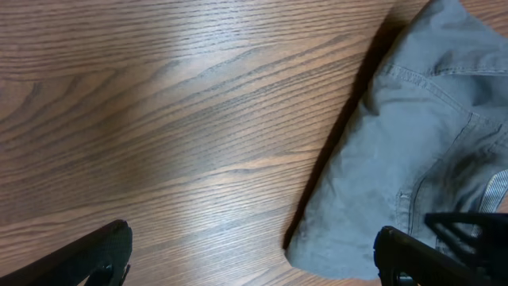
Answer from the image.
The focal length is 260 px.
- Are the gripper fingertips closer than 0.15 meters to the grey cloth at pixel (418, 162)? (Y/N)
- N
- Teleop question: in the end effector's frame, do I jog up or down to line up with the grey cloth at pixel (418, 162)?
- down
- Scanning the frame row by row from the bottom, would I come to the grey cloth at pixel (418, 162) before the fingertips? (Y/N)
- N
